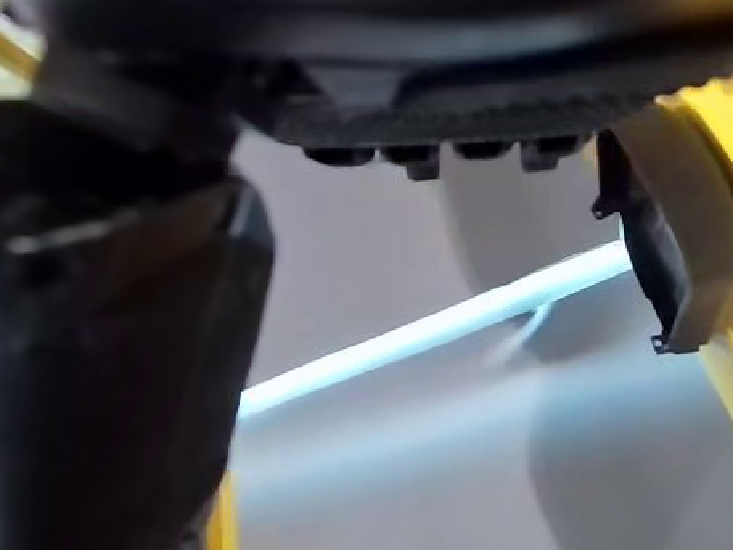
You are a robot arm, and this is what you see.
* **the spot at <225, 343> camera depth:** 7 cm
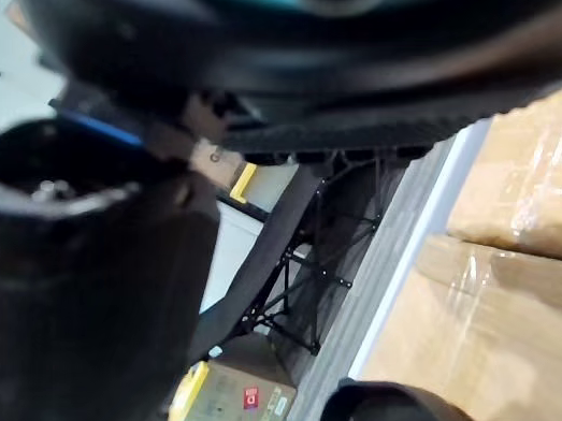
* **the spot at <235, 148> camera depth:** 7 cm
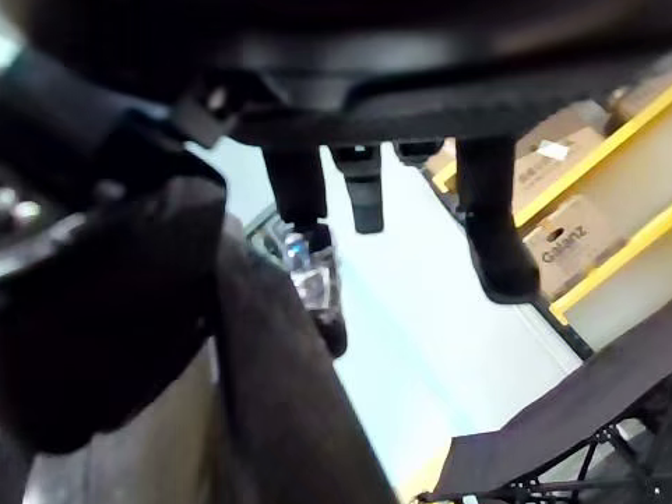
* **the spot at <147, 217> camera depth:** 5 cm
